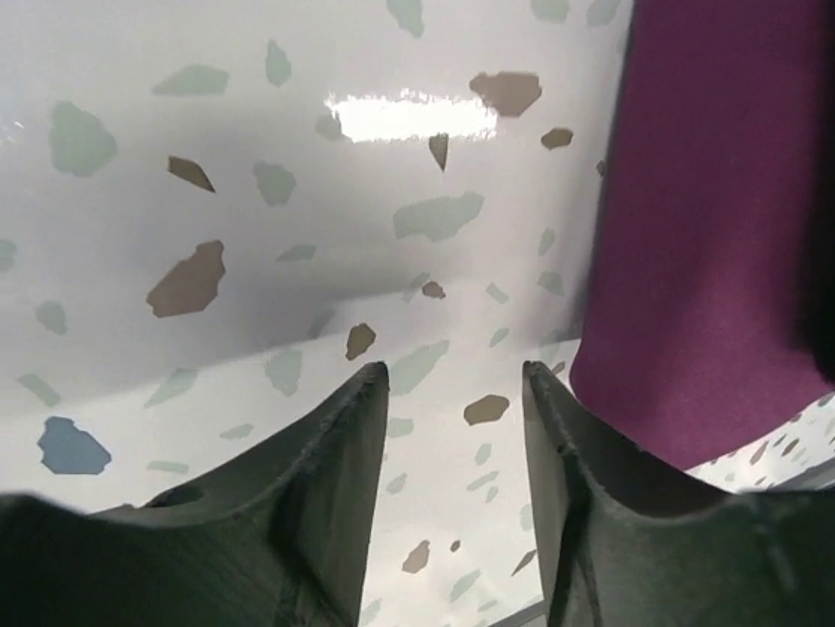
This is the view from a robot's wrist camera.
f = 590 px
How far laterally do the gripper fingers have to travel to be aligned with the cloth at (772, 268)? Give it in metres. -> right by 0.082
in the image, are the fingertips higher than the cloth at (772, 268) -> no
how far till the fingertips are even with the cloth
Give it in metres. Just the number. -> 0.020
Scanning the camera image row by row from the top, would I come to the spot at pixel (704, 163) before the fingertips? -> yes
